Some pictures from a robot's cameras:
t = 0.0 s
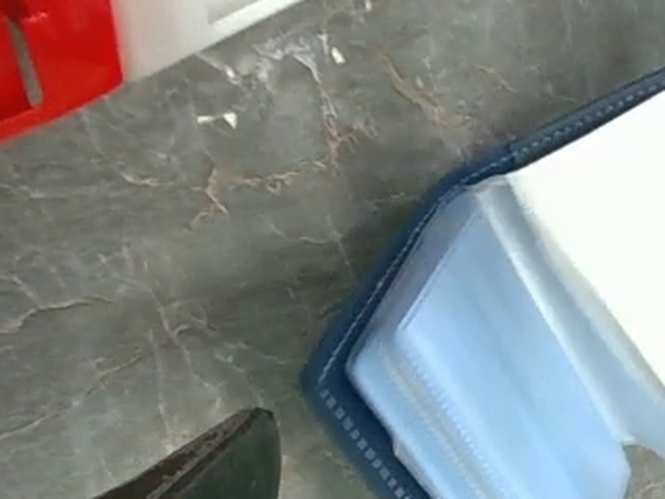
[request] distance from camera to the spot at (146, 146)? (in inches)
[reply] 8.0
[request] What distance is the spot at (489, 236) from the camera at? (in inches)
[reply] 8.5
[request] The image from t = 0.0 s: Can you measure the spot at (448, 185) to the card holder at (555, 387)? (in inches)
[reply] 2.3
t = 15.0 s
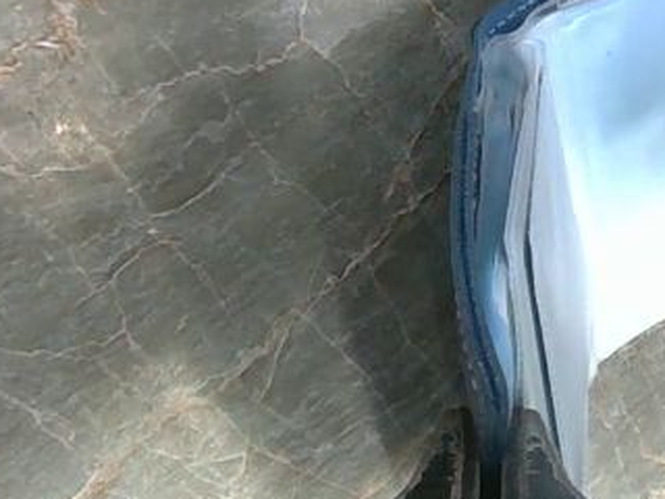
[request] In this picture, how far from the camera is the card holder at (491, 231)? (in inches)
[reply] 5.3
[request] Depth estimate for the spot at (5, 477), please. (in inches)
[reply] 6.0
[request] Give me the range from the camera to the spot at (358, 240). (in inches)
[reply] 7.1
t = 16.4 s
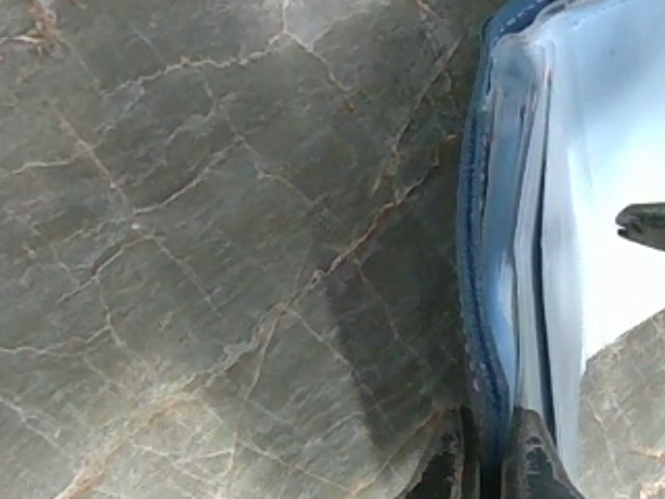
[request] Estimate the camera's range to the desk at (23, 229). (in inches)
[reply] 5.8
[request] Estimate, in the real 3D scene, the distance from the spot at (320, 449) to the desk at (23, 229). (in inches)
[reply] 2.9
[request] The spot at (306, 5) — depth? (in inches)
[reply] 6.5
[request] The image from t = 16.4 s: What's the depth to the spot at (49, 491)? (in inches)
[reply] 6.3
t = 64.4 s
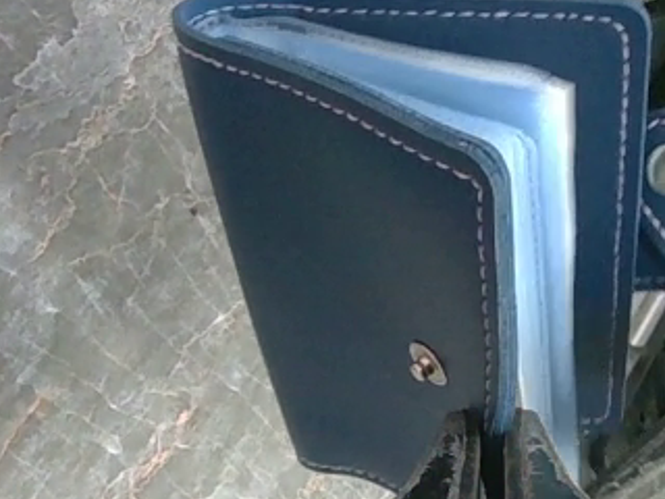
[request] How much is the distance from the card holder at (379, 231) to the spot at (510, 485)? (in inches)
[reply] 1.9
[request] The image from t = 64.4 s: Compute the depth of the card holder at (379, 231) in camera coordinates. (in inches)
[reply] 5.4
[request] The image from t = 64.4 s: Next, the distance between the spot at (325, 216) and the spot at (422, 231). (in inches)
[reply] 0.8
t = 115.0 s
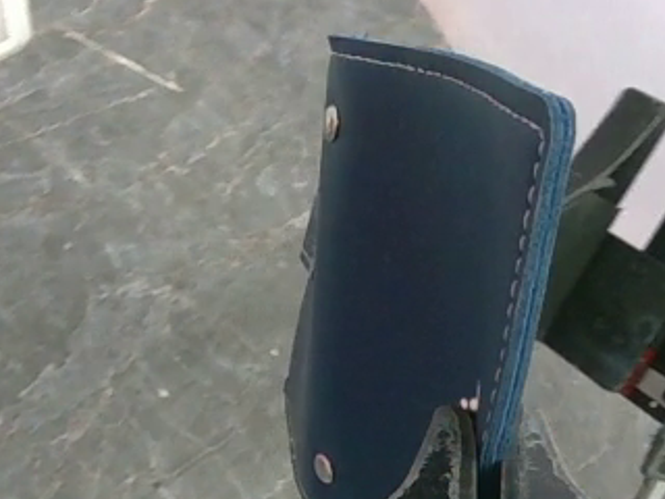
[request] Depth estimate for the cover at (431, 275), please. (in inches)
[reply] 5.6
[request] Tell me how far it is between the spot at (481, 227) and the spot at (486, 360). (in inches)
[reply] 0.8
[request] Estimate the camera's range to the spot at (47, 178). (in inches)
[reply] 16.8
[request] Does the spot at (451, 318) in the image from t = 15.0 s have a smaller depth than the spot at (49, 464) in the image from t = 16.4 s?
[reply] no
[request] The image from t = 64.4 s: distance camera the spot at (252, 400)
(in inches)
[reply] 11.9
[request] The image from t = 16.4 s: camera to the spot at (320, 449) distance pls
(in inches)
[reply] 7.4
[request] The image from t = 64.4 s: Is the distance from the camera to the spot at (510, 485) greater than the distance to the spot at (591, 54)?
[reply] no
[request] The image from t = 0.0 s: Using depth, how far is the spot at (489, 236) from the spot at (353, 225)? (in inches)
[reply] 1.3
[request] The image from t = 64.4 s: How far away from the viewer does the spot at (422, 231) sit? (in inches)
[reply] 5.1
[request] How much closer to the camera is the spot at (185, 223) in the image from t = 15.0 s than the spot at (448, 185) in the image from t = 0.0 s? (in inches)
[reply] 2.5
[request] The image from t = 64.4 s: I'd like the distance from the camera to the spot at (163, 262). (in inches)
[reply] 11.4
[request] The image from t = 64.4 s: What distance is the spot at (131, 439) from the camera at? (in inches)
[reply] 10.7
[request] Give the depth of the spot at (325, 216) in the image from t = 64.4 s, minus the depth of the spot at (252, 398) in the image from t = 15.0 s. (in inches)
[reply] -1.3
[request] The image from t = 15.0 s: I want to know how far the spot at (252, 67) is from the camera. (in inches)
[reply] 6.3
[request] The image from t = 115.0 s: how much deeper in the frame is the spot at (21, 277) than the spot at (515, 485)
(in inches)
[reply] 11.4
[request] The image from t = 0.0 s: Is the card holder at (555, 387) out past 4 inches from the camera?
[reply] yes
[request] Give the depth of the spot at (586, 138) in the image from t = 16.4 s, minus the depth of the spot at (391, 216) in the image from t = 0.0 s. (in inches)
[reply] -2.1
